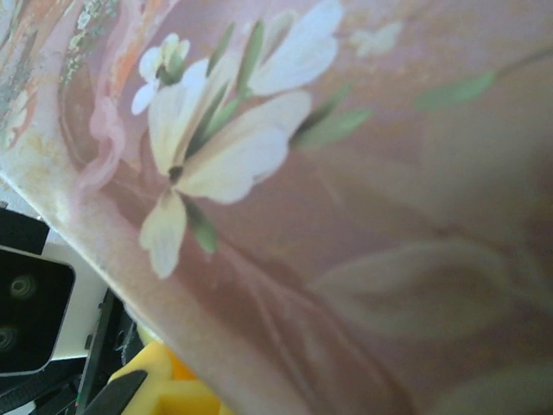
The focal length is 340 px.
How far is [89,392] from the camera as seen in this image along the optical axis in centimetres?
14.1

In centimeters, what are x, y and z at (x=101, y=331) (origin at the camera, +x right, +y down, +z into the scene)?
(-7.8, 5.5, 14.6)

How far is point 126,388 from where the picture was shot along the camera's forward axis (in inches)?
2.29

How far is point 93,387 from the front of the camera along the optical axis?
0.14 metres

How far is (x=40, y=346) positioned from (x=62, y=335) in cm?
1.5

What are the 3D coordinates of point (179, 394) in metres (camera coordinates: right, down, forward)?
(-0.017, 0.032, 0.057)

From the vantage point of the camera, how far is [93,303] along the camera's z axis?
0.15 m

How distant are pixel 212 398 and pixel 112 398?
0.02 metres

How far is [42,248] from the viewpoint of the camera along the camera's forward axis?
5.26 inches

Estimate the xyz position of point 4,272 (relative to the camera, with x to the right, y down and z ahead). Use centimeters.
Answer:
(-9.8, 2.4, 11.9)

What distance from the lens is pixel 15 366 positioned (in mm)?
125

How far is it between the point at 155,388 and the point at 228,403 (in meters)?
0.01

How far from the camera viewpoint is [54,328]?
0.441ft

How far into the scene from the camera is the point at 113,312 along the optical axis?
148mm

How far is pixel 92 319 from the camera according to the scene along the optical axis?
15.5 cm
